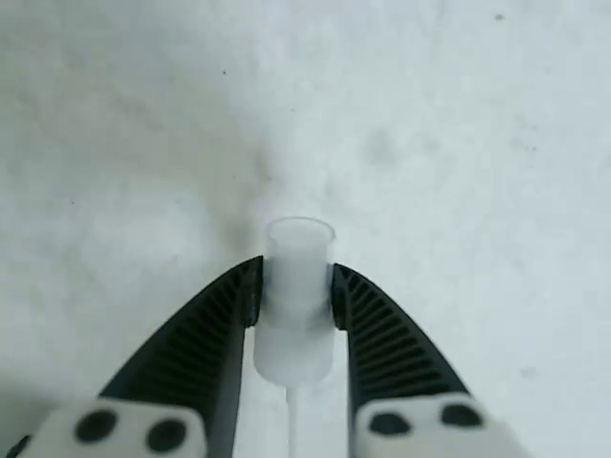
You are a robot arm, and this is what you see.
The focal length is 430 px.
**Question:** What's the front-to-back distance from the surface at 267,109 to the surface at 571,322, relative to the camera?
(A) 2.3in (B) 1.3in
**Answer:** (B)

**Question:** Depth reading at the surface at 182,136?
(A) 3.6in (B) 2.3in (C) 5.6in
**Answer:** (C)

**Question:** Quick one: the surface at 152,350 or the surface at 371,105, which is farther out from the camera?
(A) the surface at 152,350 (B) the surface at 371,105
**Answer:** (B)

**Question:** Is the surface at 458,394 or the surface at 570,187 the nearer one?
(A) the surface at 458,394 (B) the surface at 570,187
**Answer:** (A)

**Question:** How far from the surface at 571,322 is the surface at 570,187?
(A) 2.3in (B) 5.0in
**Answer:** (A)

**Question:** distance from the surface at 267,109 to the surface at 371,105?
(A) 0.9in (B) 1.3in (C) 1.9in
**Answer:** (B)

